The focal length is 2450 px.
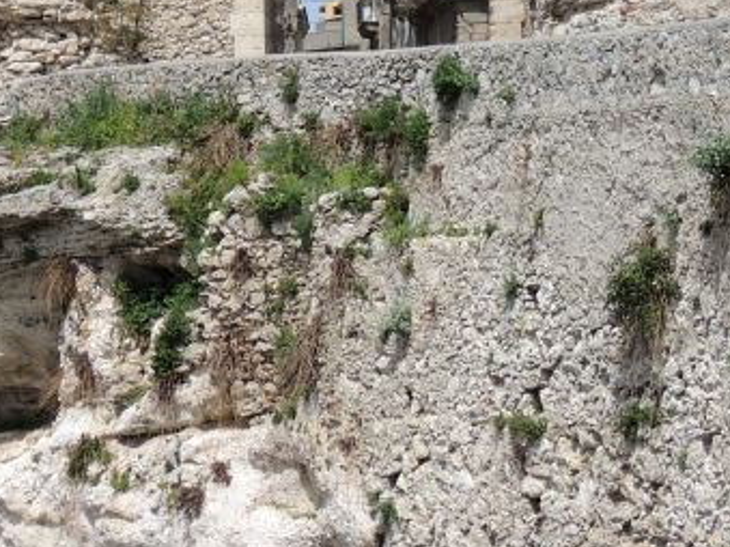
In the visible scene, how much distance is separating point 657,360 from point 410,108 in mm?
3754

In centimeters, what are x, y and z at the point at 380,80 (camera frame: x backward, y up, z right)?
(-1975, 156, 12)

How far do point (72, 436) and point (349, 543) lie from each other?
3327 millimetres

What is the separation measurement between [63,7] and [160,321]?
7117 millimetres

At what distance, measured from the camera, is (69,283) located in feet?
70.0

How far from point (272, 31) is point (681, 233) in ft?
37.6

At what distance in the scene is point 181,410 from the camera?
66.1 ft

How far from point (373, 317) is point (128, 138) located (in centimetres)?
355

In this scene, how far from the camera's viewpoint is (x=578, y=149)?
1760 centimetres

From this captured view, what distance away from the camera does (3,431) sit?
22.5m

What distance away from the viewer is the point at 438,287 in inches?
732

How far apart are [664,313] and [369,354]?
10.5 feet

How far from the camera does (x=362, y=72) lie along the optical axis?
1992 cm

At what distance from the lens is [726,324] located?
16.0 m

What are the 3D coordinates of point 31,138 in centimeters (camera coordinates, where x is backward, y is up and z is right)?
(-2248, 124, -307)

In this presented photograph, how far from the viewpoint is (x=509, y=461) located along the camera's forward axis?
58.3ft

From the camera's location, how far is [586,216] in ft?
57.2

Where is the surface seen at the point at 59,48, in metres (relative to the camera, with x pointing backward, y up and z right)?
(-26.59, 2.45, -3.34)
